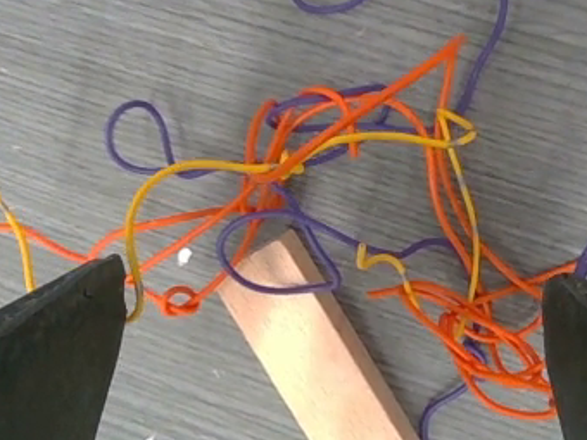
Compute the depth of the spot at pixel [161, 316] in camera coordinates.
[a] 234 mm [b] 439 mm [c] 825 mm
Answer: [a] 234 mm
The spot at pixel [394, 351] — depth?
[a] 459 mm [b] 218 mm
Answer: [b] 218 mm
For this image, determine the depth of the spot at pixel [270, 354].
[a] 298 mm [b] 212 mm
Answer: [b] 212 mm
Next: the spot at pixel [418, 83] or the spot at pixel [90, 226], which is closer to the camera?
[a] the spot at pixel [418, 83] [b] the spot at pixel [90, 226]
Answer: [a] the spot at pixel [418, 83]
How far is the spot at pixel [97, 142] from me, looking through this camera?
[a] 227 mm [b] 474 mm [c] 990 mm
Answer: [a] 227 mm
please estimate depth for the spot at pixel [6, 294]
[a] 454 mm [b] 244 mm [c] 844 mm
Answer: [b] 244 mm
